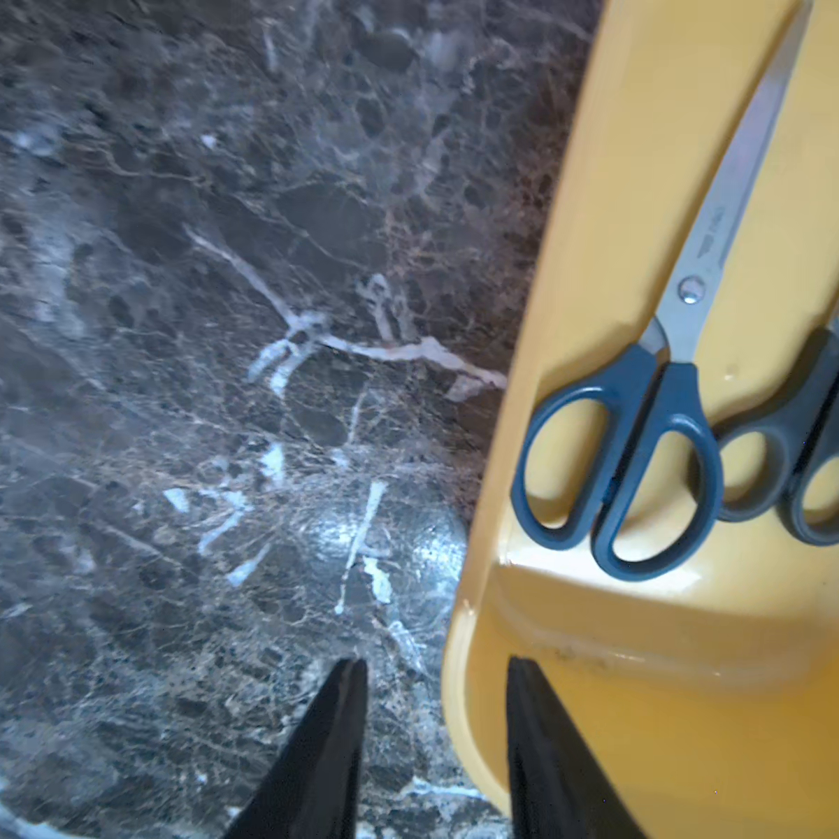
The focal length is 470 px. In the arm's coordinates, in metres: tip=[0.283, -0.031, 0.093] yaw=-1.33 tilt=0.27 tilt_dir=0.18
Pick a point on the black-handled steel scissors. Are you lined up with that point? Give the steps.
Black-handled steel scissors: pixel (808, 421)
Where the gripper would land: (437, 635)
Error right in the image ≈ 0.125 m
Error up in the image ≈ 0.035 m
Image right, in the arm's axes = (cos(yaw), sin(yaw)) = (cos(-1.33), sin(-1.33)) = (0.238, -0.971)
Image up, in the arm's axes = (-sin(yaw), cos(yaw)) = (0.971, 0.238)
Move = error right · image right + error up · image up = 0.125 · (0.238, -0.971) + 0.035 · (0.971, 0.238) = (0.064, -0.113) m
New position = tip + move = (0.283, -0.031) + (0.064, -0.113) = (0.347, -0.144) m
Length of the move = √(0.064² + (-0.113)²) = 0.130 m
Lined up (within 0.02 m)? 0.130 ≥ 0.02, so no
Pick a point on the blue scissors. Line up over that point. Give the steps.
Blue scissors: pixel (644, 391)
Where the gripper would land: (437, 635)
Error right in the image ≈ 0.071 m
Error up in the image ≈ 0.044 m
Image right, in the arm's axes = (cos(yaw), sin(yaw)) = (cos(-1.33), sin(-1.33)) = (0.238, -0.971)
Image up, in the arm's axes = (-sin(yaw), cos(yaw)) = (0.971, 0.238)
Move = error right · image right + error up · image up = 0.071 · (0.238, -0.971) + 0.044 · (0.971, 0.238) = (0.060, -0.058) m
New position = tip + move = (0.283, -0.031) + (0.060, -0.058) = (0.343, -0.089) m
Length of the move = √(0.060² + (-0.058)²) = 0.083 m
Already lined up (within 0.02 m)? 0.083 ≥ 0.02, so no
